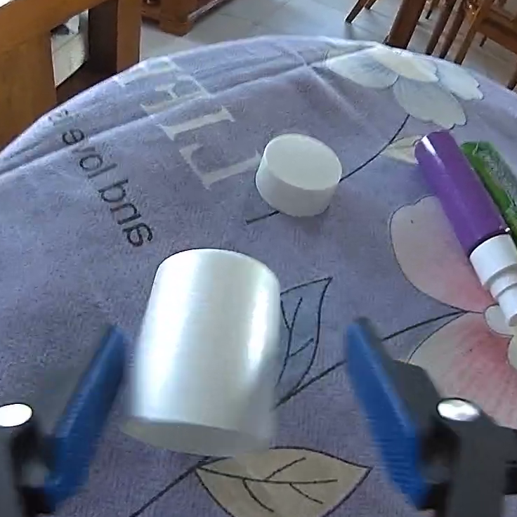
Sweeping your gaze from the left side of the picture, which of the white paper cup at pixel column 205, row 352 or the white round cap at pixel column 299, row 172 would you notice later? the white round cap
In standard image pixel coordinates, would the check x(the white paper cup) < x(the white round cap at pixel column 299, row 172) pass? yes
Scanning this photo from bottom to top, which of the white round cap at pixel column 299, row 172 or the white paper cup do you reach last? the white round cap
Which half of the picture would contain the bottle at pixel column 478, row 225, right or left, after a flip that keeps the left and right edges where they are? right
